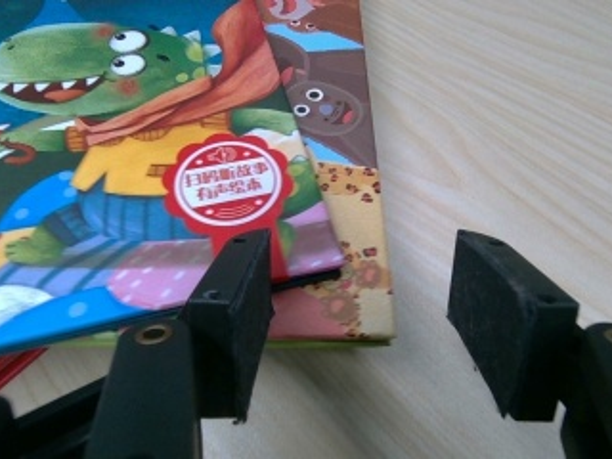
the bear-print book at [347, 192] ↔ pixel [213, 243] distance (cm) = 4.7
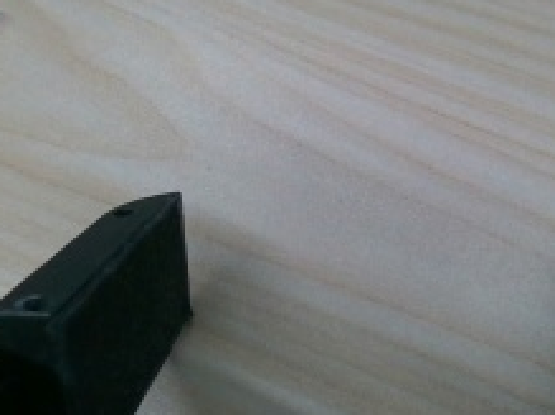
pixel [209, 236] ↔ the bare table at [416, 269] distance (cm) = 4.1
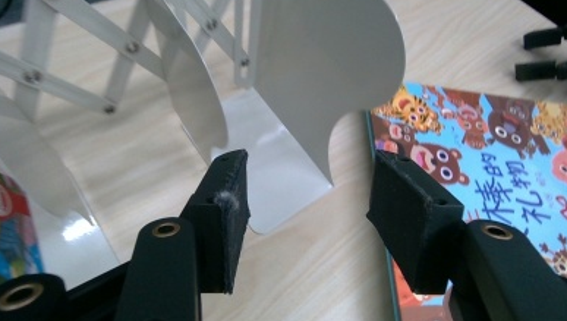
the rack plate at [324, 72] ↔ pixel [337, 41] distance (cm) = 3.0
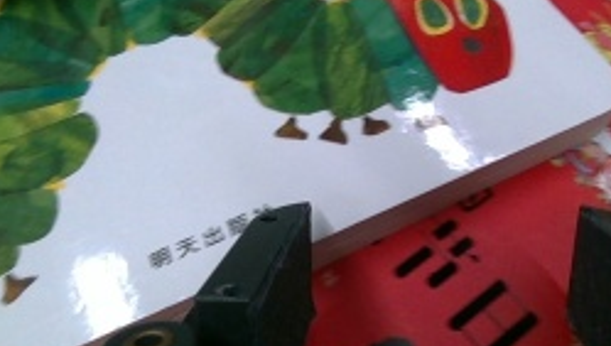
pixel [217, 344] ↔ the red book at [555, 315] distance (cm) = 6.9
